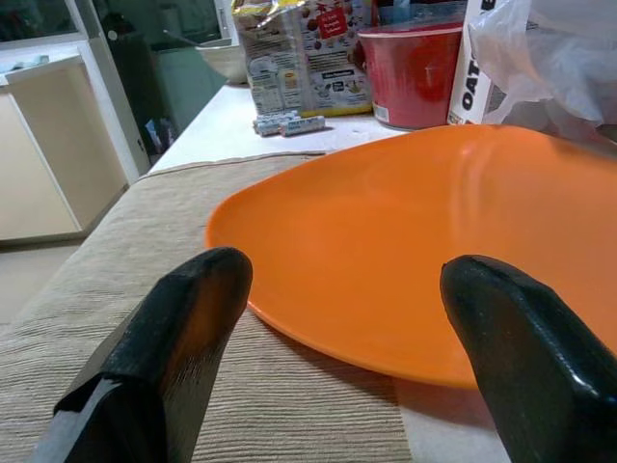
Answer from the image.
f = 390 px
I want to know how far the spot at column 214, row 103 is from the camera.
55.9 cm.
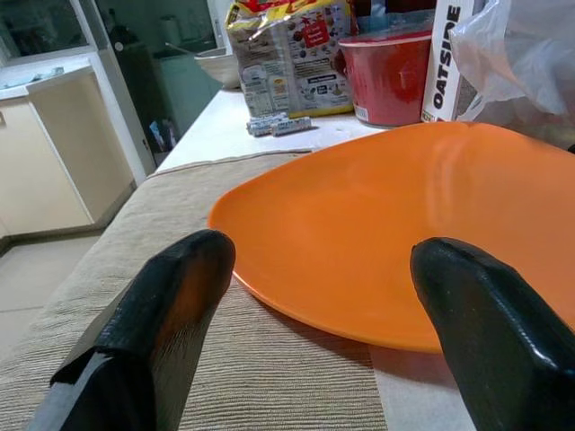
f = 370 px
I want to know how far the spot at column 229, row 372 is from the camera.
14.6 cm.
